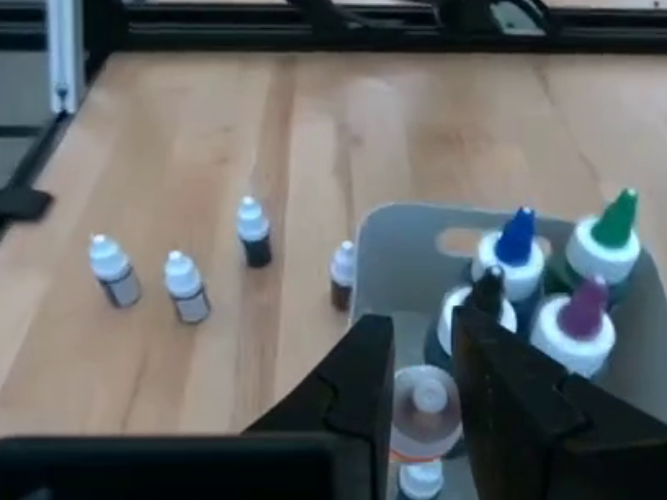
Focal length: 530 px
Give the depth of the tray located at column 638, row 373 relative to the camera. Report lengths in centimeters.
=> 23.0 cm.
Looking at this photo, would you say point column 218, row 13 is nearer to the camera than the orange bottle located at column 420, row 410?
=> No.
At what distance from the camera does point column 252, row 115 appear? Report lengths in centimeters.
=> 45.9 cm.
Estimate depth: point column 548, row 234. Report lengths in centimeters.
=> 25.2 cm.
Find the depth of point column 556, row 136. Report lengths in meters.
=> 0.434 m.
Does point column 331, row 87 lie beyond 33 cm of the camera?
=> Yes.
